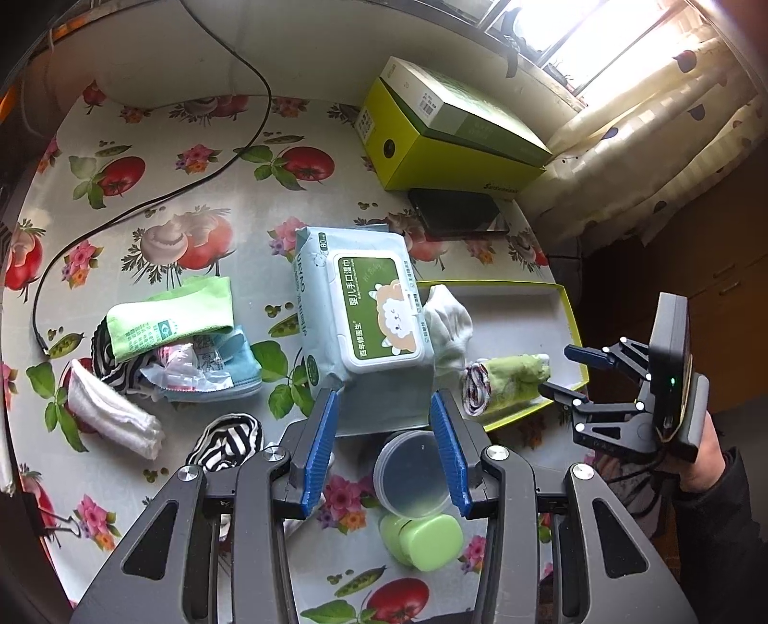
- Along the camera axes (x right, y up, z backward), how far is the wipes pack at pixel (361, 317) from the camera in each direction? Give signed values in centimetres.
= (-1.5, 0.3, -20.7)
